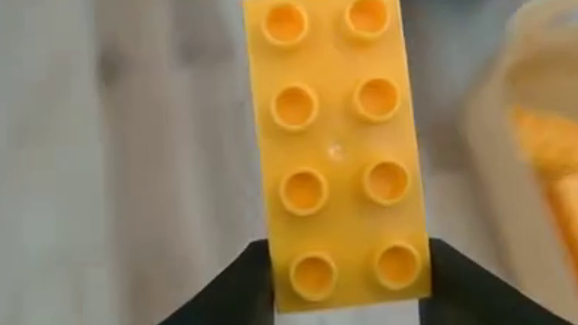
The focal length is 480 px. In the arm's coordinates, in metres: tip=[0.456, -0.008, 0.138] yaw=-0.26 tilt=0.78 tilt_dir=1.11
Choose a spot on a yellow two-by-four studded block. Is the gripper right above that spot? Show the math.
Yellow two-by-four studded block: pixel (336, 135)
Spot straight below the gripper: (335, 261)
Gap right in the picture ≈ -0.006 m
Gap up in the picture ≈ 0.019 m
Picture right, in the arm's axes = (cos(yaw), sin(yaw)) = (cos(-0.26), sin(-0.26)) = (0.966, -0.257)
Picture up, in the arm's axes = (-sin(yaw), cos(yaw)) = (0.257, 0.966)
Move = gap right * picture right + gap up * picture up = -0.006 * (0.966, -0.257) + 0.019 * (0.257, 0.966) = (-0.001, 0.020) m
Target = tip + move = (0.456, -0.008) + (-0.001, 0.020) = (0.455, 0.012) m
Length of the move = sqrt((-0.001)^2 + 0.020^2) = 0.02002 m
Lined up (within 0.02 m)? 0.02002 >= 0.02, so no
